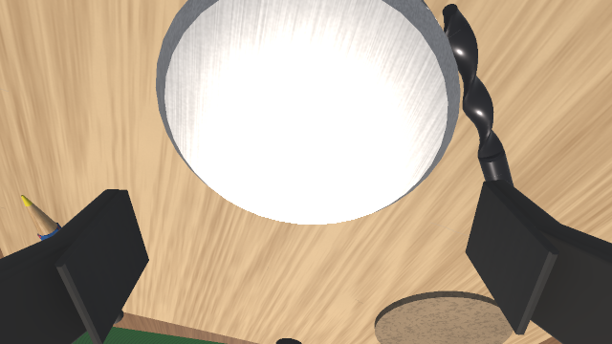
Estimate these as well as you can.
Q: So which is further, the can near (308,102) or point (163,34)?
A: point (163,34)
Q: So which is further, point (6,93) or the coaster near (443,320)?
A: coaster near (443,320)
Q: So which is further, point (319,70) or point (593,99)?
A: point (593,99)
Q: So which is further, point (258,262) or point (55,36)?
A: point (258,262)
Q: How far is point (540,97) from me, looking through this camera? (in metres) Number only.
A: 0.121
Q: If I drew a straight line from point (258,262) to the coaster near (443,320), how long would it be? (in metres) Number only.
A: 0.121
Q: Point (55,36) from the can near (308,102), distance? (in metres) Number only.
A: 0.098
